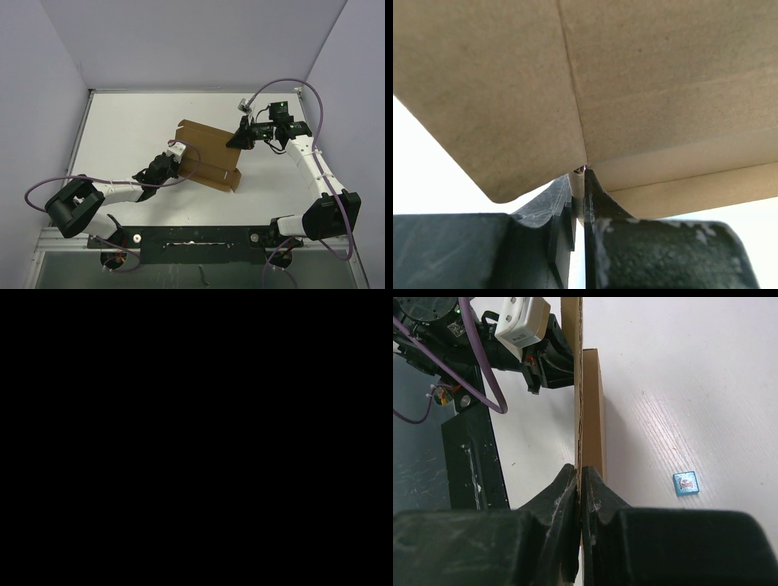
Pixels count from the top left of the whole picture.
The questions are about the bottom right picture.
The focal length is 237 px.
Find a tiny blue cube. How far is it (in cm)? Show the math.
Position in the image: (686, 482)
Opposite edges: (674, 485), (697, 482)
Size in the image = √((697 - 674)² + (485 - 482)²) = 23 px
Physical size ≈ 3.0 cm
Distance from the camera = focal length · physical size / size in the image = 237 · 3.0 / 23 = 30.9 cm
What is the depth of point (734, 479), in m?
0.316
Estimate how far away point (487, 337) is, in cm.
28.9
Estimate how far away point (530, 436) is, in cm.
45.6
